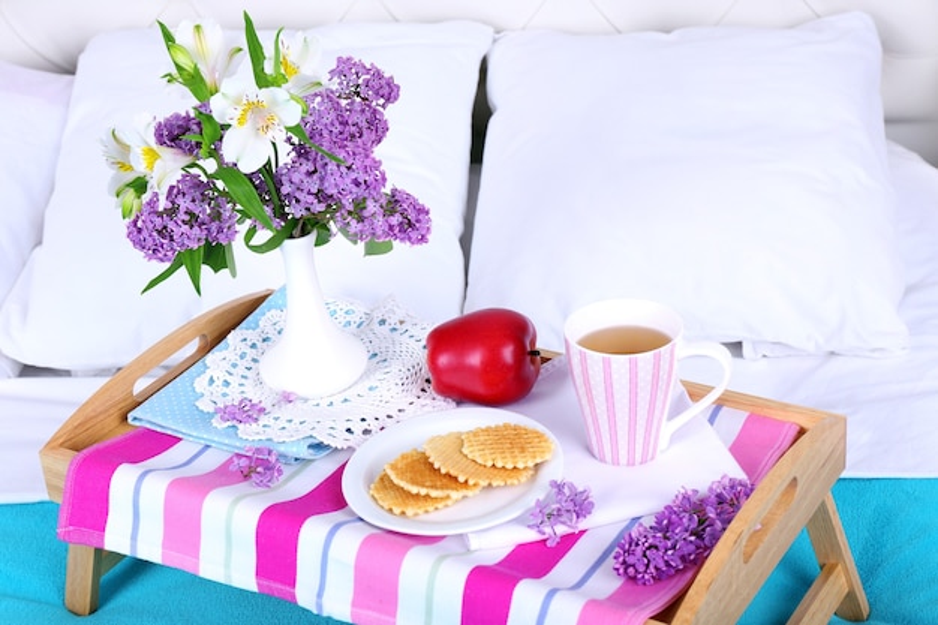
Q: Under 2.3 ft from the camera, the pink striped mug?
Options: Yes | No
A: No
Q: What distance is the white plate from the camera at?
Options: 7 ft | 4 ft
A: 4 ft
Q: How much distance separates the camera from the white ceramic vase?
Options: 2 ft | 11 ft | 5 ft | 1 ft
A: 5 ft
